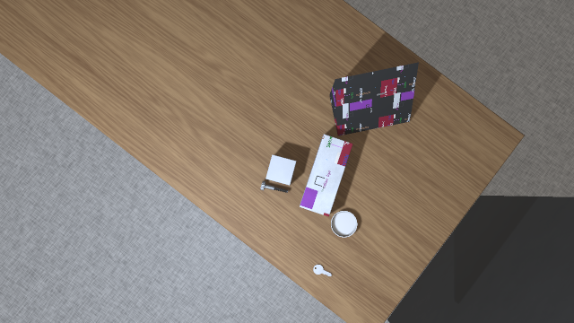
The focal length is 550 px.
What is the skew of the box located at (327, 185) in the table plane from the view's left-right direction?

71°

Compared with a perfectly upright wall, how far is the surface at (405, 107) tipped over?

28°

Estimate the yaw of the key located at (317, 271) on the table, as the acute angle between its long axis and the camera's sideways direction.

17°

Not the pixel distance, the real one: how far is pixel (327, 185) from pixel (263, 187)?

5.3 inches

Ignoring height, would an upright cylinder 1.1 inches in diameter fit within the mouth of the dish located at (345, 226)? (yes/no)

Yes

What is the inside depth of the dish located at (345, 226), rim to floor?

0.4 inches

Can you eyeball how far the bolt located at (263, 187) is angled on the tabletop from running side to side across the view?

13°

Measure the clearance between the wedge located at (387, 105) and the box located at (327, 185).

0.4 inches

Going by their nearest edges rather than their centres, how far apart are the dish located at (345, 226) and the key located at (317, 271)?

2.8 inches

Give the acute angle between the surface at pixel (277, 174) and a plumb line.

90°

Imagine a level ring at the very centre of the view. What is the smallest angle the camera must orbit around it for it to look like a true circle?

3°

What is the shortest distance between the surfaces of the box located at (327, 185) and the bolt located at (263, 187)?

1.3 inches

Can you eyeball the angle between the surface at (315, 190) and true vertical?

90°

